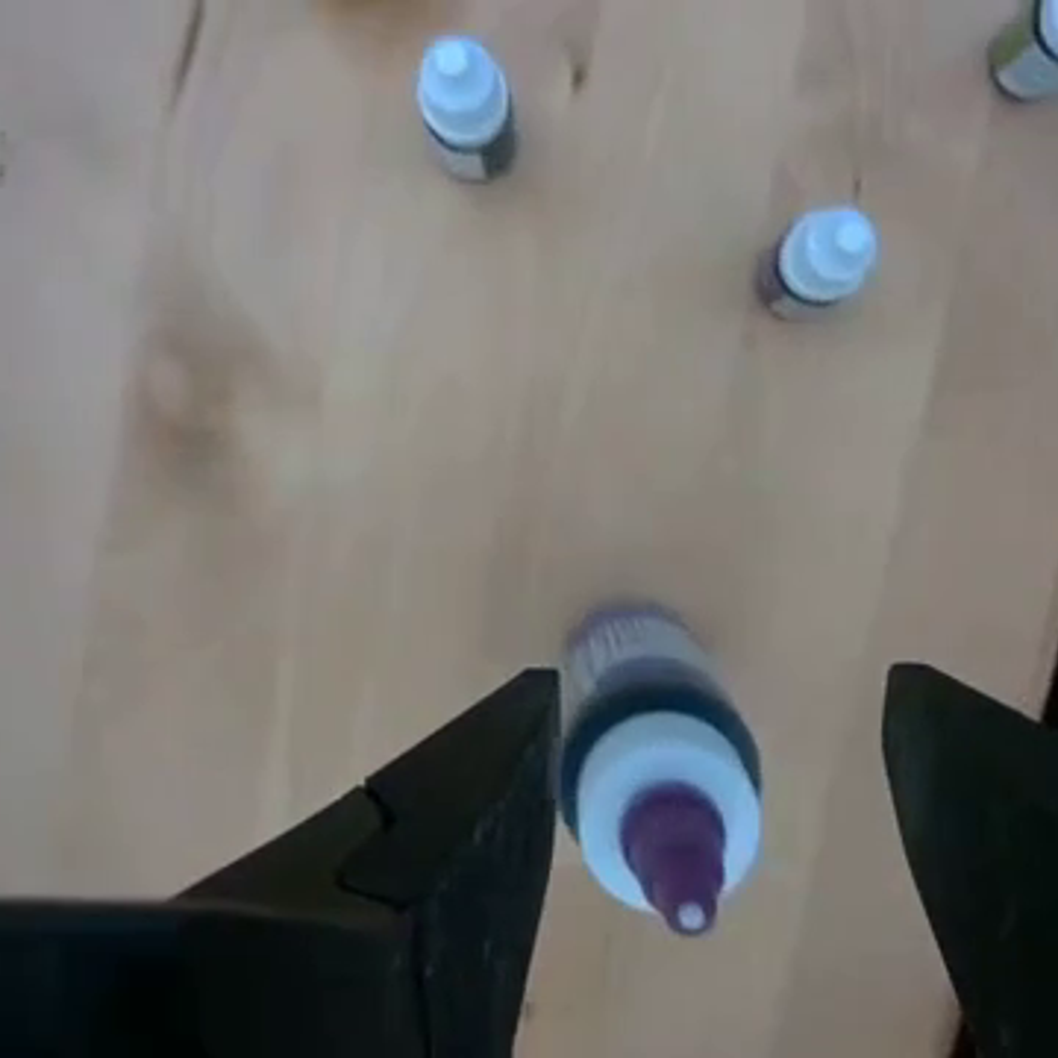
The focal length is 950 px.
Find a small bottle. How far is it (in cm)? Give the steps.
Location: (465, 104)
Opposite edges: (424, 119), (510, 97)
Size in pixels = sqrt((510 - 424)^2 + (119 - 97)^2) = 89 px
True size ≈ 1.8 cm
Distance from the camera = focal length * true size / size in pixels = 950 * 1.8 / 89 = 19.2 cm
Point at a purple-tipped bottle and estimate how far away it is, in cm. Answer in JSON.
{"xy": [662, 777], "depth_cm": 13.8}
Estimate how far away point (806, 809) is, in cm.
25.5
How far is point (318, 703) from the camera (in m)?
0.244
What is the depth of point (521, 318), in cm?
23.7
